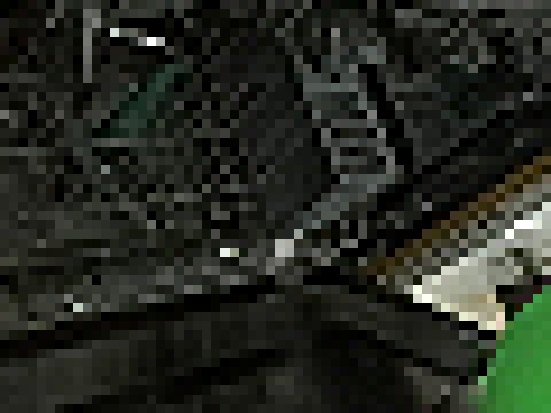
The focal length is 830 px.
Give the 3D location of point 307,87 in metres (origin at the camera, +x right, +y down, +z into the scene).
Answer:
(0.034, -0.120, 0.837)

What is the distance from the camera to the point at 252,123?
907mm

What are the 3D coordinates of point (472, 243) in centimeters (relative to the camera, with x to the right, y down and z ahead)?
(20.9, 3.9, 86.1)

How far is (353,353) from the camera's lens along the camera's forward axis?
2.854 ft

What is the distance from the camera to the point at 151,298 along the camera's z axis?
847mm

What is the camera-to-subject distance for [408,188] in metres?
0.882

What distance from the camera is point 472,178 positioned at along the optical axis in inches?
32.85

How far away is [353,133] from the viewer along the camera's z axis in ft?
2.780

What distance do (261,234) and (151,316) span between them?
0.542 feet

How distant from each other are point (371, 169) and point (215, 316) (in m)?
0.215

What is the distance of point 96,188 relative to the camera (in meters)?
0.909

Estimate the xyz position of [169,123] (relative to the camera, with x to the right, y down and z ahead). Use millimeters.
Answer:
(-114, -92, 953)

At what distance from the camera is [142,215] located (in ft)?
2.987

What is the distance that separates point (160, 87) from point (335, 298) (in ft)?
0.953

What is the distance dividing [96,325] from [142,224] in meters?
0.141

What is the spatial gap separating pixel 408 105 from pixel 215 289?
0.934 ft

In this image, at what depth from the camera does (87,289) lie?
0.828 metres
